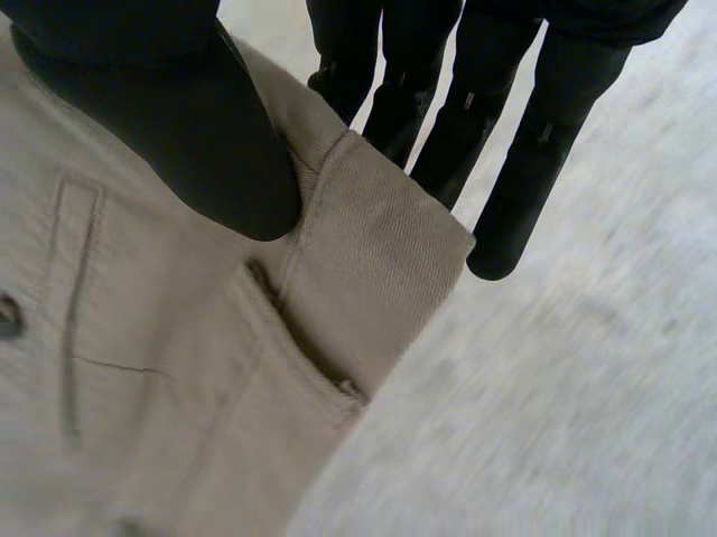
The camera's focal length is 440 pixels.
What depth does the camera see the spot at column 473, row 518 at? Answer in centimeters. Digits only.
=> 45.3
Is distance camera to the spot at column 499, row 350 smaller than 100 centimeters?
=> Yes
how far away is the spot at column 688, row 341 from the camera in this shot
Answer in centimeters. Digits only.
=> 47.7
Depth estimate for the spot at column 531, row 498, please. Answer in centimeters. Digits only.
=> 45.2
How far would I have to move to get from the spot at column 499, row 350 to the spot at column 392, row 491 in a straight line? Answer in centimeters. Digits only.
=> 19.4
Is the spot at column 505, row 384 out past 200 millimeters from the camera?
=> Yes
